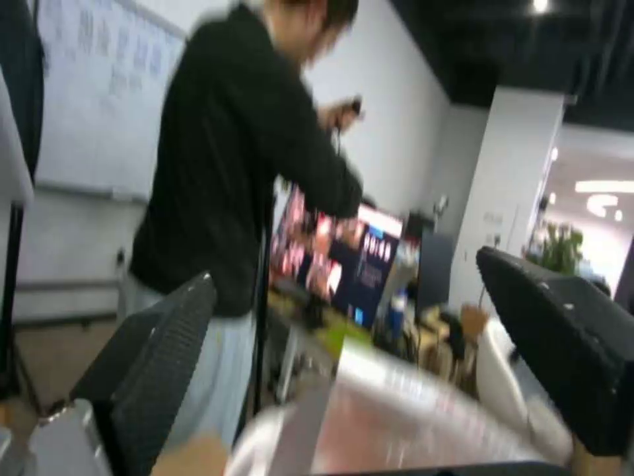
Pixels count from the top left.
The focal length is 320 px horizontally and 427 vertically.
Of the person near [225, 166] and the surface at [469, 140], which has the smaller depth?
The person near [225, 166].
Of the surface at [69, 289] and the surface at [214, 135], which has the smaller depth?
The surface at [214, 135].
Of the surface at [534, 69] and the surface at [47, 356], which has the smaller depth?
The surface at [47, 356].
Give the depth of the surface at [78, 202] relative to the camera. No need to be exact.
2.1 metres.
In this picture, how far from the camera is the surface at [88, 239]? No need to be exact.
2.2 metres.
How far do you reckon the surface at [88, 239] is from the person near [225, 166]? No need to be exact.
2.0 metres.
Could you tell me how far apart the surface at [69, 289] and the surface at [534, 69] really are? No need to be exact.
5.8 metres.
